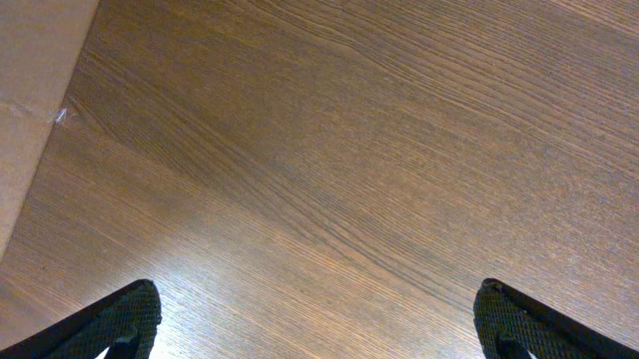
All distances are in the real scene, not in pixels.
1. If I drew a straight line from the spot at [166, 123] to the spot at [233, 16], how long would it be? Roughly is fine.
5 inches
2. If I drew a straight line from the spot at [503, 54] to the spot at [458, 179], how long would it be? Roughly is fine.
4 inches
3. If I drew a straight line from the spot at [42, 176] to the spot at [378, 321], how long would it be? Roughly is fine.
16 inches
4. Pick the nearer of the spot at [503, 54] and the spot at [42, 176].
The spot at [503, 54]
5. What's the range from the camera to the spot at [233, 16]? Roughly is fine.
12 inches
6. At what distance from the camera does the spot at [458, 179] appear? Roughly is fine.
11 inches
